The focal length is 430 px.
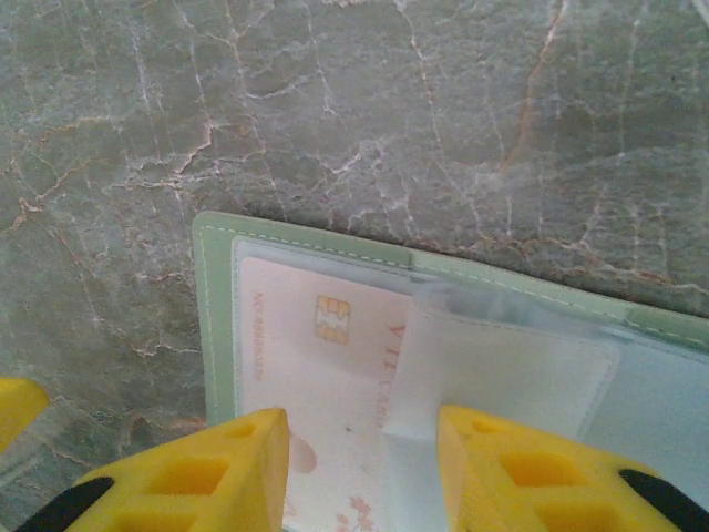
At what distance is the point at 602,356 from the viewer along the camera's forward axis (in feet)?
0.280

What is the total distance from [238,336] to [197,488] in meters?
0.050

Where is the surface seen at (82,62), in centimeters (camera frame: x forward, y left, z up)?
(13.1, 8.5, 6.1)

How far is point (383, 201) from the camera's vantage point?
0.324 feet

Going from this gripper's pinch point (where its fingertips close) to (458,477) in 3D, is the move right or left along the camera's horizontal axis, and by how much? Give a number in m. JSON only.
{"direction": "right", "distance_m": 0.017}

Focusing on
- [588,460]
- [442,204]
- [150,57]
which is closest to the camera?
[588,460]

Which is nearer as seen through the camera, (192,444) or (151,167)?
(192,444)

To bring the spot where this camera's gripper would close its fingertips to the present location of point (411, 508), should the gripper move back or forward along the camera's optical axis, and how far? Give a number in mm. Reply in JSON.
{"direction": "forward", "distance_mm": 17}

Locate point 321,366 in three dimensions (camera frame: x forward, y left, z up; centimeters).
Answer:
(11.0, 0.9, -2.6)

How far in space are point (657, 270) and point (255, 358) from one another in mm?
95

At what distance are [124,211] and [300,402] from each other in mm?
86

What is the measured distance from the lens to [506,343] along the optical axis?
89mm

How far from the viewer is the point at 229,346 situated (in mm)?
122

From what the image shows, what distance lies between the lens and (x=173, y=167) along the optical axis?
0.126 m

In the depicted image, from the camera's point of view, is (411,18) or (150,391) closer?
(411,18)

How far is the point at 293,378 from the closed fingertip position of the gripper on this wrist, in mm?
28

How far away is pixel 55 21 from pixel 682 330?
183 mm

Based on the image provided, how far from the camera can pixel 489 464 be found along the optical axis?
6.6 centimetres

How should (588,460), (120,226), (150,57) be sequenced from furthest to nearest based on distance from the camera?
(120,226)
(150,57)
(588,460)

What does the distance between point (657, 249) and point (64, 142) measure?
6.81 inches

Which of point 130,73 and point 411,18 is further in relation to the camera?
point 130,73

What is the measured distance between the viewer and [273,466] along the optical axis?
0.268ft

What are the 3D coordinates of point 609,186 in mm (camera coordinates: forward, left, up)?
(78, -46, 14)

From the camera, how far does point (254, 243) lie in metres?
0.107

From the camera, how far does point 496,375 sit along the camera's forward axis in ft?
0.298

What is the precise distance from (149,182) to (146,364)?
7.0cm

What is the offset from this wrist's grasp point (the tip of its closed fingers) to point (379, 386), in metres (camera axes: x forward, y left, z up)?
(0.011, -0.005, 0.005)
